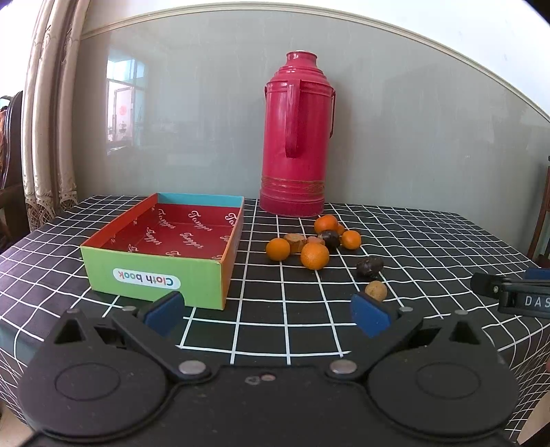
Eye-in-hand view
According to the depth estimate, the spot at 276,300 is 0.27 metres from the camera.
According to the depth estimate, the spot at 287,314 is 0.25 metres from the camera.
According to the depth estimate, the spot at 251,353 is 0.20 metres from the camera.
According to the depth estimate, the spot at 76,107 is 0.55 metres from the camera.
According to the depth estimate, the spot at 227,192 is 0.66 metres from the camera.
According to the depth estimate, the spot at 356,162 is 0.64 metres from the camera.
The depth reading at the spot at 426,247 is 0.42 metres.
